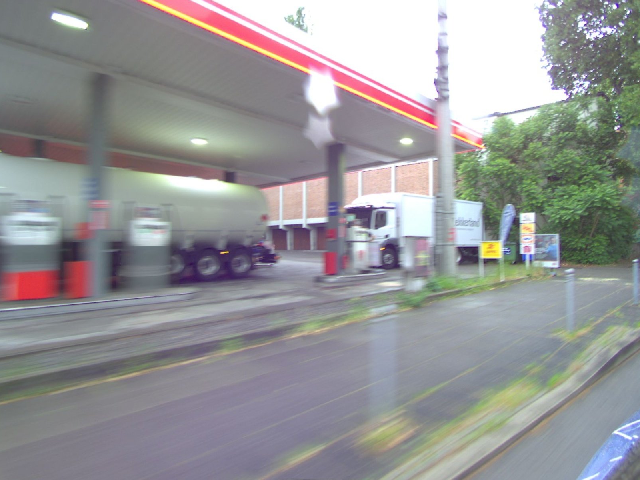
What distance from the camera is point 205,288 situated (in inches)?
427

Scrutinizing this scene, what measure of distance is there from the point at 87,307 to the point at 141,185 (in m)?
4.75

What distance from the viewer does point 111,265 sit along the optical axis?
34.6 ft

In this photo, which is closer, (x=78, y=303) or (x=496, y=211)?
(x=78, y=303)

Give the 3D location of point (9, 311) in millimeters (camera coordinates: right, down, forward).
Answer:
(-5381, 1194, 6721)

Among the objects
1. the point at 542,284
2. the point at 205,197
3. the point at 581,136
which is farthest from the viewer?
the point at 581,136

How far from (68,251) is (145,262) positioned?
8.66 feet

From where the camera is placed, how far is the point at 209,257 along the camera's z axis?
514 inches

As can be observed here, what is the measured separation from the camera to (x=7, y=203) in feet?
23.9

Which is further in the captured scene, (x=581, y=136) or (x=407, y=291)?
(x=581, y=136)

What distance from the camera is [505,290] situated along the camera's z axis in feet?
34.5

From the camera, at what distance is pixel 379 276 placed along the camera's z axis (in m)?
14.2

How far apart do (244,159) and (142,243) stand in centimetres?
845

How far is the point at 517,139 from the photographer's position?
23059 millimetres

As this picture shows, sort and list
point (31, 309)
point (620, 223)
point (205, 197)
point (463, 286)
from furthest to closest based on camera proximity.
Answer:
1. point (620, 223)
2. point (205, 197)
3. point (463, 286)
4. point (31, 309)

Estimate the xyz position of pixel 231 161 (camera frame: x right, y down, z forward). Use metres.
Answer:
(-3.80, -3.24, 16.83)

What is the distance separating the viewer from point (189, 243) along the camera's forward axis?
12.7 meters

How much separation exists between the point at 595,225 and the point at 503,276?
12910 mm

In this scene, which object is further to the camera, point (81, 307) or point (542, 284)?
point (542, 284)

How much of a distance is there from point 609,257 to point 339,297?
60.8ft

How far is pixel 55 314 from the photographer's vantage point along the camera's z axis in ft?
23.6

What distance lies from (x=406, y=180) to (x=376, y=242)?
20223 mm

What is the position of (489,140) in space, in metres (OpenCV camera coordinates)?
(10.19, -5.74, 24.14)
